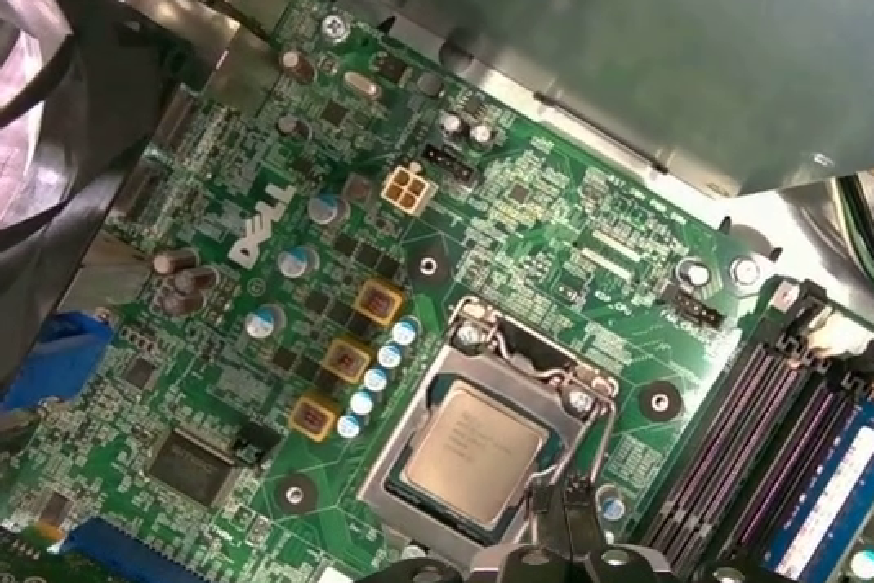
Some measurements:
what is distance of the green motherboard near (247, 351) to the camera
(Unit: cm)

Estimated at 18.1 centimeters.

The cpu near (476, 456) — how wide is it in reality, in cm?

It measures about 3.1 centimeters.

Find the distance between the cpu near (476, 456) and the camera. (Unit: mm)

The depth is 177 millimeters.

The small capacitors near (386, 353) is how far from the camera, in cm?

About 17.4 centimeters.

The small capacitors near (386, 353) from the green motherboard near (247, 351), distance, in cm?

Around 4.2 centimeters.

